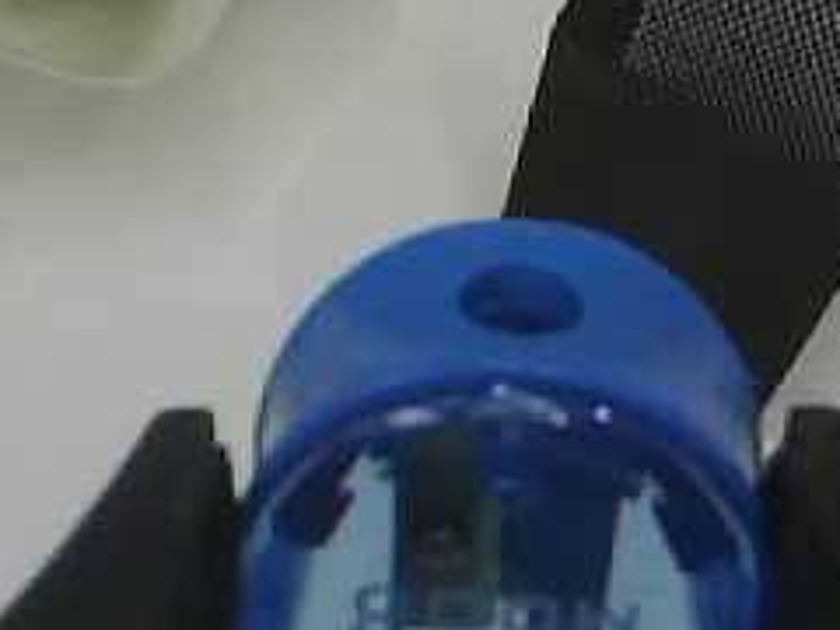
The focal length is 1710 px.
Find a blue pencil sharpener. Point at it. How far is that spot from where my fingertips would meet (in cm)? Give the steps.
Where the fingertips would meet: at (491, 460), depth ≈ 12.1 cm
Blue pencil sharpener: at (505, 561), depth ≈ 10.9 cm
Forward = object depth - fingertip depth = 10.9 - 12.1 = -1.2 cm
Right of the fingertips ≈ 0.1 cm
Down from the fingertips ≈ 0.4 cm
Straight-line distance = sqrt(forward^2 + right^2 + down^2) = sqrt((-1.2)^2 + 0.1^2 + 0.4^2) = 1.3 cm
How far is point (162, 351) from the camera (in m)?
0.393
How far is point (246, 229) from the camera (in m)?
0.414
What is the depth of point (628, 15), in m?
0.397
